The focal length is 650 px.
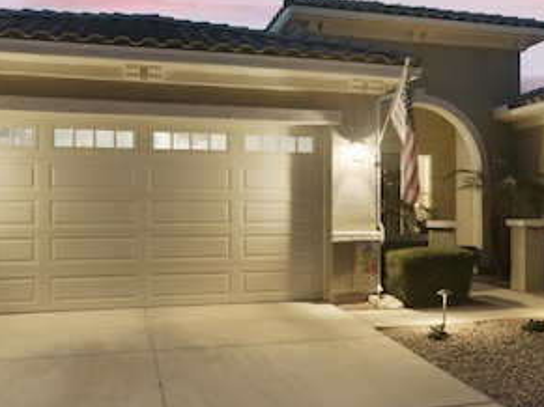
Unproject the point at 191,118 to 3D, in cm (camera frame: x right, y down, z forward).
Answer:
(-109, -119, 940)

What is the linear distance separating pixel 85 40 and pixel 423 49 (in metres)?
8.21

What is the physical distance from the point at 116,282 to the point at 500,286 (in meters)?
7.00

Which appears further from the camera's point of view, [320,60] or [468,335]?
[320,60]

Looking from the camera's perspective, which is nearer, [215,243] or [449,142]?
[215,243]

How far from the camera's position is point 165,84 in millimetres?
9367

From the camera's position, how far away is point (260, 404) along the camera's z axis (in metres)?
5.12

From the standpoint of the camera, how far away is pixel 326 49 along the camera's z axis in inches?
374

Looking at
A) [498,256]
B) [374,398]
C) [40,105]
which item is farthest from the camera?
[498,256]

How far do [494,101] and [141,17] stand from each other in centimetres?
790

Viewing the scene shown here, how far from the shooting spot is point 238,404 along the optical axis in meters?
5.14

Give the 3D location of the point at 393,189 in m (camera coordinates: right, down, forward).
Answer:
(2.77, -0.31, 14.46)

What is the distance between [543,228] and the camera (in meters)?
11.2

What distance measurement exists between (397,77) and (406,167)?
63.1 inches

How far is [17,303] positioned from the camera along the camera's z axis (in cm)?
910

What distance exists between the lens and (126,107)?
30.1 feet

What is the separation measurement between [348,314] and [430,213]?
21.0ft

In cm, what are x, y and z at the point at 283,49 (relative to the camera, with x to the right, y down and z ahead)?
(19, -213, 914)

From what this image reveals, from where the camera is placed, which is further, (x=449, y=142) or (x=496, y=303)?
(x=449, y=142)

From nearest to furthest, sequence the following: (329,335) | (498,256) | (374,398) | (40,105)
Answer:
1. (374,398)
2. (329,335)
3. (40,105)
4. (498,256)

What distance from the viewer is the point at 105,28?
9.66 m

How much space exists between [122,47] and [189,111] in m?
1.21

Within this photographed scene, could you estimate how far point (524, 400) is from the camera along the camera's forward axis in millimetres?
5074
